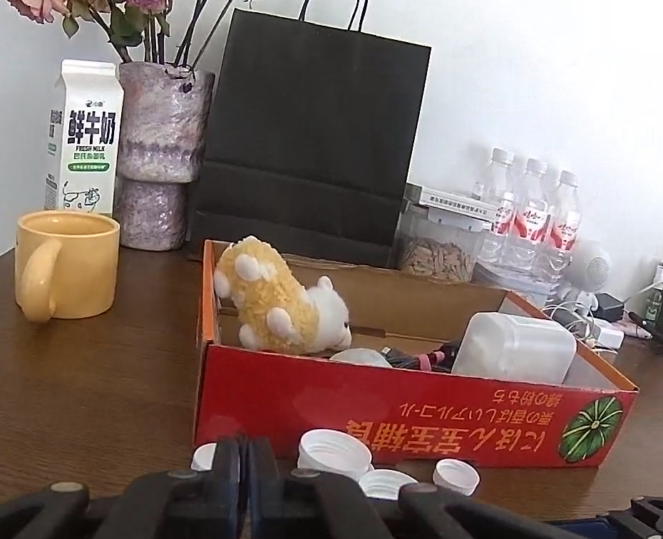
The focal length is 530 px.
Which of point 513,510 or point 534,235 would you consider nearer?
point 513,510

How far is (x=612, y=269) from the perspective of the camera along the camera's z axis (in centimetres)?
86.8

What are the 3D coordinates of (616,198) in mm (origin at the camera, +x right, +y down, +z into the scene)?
(501, -131, 832)

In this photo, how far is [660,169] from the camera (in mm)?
827

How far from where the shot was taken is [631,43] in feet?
2.495

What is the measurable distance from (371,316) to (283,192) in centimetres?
21.2

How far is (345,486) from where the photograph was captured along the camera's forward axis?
0.305ft

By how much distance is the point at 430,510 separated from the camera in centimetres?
8.3

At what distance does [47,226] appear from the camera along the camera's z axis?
45.5 cm

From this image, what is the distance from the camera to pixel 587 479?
35.8cm

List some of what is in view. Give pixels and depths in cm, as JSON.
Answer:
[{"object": "milk carton", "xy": [85, 148], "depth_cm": 56.1}, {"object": "yellow mug", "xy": [65, 273], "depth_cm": 40.3}, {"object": "black paper bag", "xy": [311, 141], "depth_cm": 65.0}]

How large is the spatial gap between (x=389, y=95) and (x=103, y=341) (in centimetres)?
44.8

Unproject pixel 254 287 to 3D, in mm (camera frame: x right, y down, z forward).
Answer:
(-60, 14, 413)

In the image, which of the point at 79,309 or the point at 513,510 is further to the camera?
the point at 79,309

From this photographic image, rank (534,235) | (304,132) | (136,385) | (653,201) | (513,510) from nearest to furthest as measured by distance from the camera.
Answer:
1. (513,510)
2. (136,385)
3. (304,132)
4. (534,235)
5. (653,201)

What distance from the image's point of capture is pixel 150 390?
13.68 inches

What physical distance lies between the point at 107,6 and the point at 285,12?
0.817 feet
